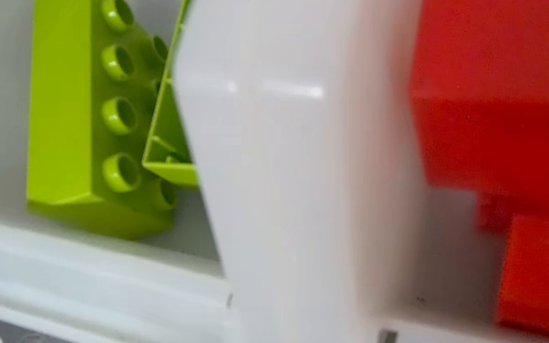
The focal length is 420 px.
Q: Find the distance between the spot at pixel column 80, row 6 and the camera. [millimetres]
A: 144 mm
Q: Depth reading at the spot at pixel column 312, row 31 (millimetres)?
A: 49 mm
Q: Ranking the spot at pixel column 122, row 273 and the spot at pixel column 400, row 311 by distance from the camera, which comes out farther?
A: the spot at pixel column 122, row 273
